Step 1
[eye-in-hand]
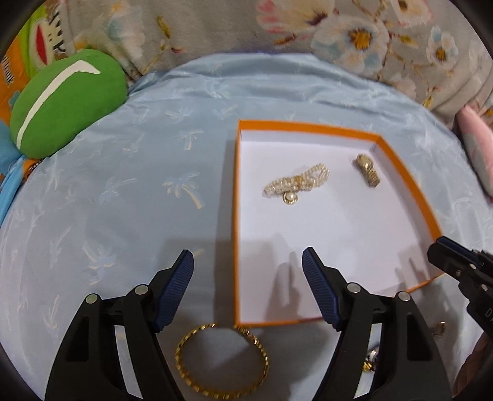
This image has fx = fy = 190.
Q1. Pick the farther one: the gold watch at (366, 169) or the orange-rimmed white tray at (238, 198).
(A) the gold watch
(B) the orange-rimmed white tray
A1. A

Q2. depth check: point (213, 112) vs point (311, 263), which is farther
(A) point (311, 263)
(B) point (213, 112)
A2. B

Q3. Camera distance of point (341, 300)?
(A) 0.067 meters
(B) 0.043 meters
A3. A

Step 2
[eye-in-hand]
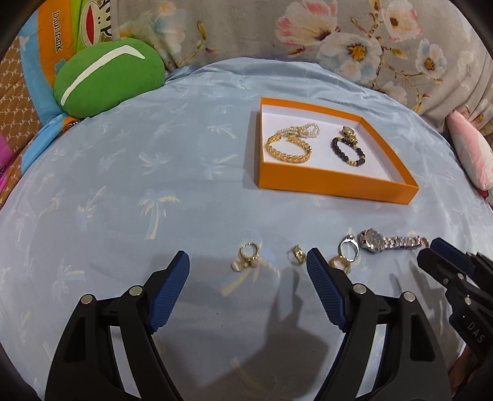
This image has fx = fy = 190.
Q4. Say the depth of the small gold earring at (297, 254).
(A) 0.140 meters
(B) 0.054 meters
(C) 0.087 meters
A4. A

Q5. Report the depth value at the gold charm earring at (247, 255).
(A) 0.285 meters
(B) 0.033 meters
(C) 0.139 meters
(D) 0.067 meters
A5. C

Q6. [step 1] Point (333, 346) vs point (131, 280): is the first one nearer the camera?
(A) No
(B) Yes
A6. B

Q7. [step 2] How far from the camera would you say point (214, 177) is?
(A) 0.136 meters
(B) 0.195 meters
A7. B

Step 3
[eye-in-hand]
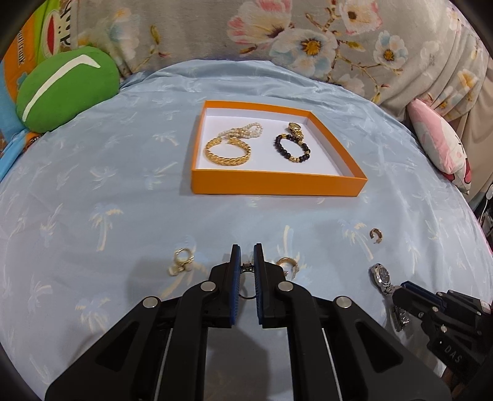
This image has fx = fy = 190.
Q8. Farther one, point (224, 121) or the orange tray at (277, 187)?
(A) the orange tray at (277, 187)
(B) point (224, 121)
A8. B

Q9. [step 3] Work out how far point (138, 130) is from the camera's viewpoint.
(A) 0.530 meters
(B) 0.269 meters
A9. B

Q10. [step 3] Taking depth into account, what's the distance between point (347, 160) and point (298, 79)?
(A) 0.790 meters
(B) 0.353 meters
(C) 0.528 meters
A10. B

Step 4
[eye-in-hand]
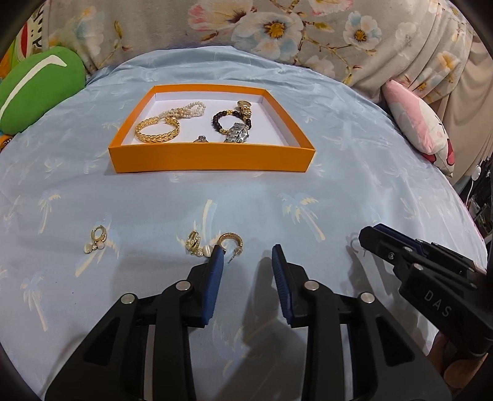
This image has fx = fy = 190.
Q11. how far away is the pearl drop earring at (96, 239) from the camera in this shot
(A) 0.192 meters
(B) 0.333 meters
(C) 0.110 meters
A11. C

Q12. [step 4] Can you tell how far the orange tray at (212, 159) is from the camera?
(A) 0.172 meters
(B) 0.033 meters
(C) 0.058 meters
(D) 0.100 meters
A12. A

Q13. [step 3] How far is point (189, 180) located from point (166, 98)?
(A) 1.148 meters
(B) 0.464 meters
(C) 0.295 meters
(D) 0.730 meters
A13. C

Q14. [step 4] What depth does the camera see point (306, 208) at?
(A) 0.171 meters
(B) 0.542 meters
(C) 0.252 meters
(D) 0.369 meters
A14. A

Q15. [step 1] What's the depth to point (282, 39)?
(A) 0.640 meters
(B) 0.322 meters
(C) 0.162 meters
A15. B

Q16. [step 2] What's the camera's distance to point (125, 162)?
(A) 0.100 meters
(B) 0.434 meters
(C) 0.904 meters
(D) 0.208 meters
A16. D

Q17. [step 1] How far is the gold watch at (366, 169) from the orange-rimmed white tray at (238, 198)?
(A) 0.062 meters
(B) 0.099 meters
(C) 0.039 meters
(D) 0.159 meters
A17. D

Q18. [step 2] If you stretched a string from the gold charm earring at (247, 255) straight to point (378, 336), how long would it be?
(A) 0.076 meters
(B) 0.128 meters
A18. B

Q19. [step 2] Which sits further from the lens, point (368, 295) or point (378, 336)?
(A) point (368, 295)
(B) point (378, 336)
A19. B

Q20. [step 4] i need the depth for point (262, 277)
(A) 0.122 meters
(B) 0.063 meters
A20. A

